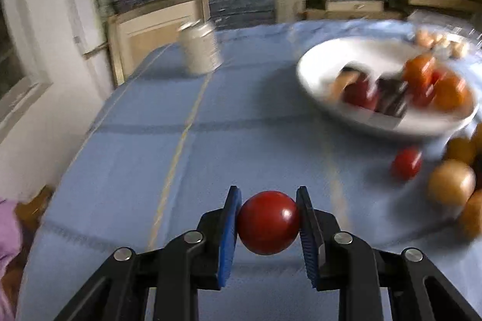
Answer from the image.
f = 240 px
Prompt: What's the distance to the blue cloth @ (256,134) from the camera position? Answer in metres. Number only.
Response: 0.263

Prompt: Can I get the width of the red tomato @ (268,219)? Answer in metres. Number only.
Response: 0.029

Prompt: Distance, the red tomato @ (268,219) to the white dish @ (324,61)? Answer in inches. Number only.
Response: 11.8

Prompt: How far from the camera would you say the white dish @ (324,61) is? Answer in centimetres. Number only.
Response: 34.3

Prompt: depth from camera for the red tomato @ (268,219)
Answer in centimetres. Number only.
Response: 9.5

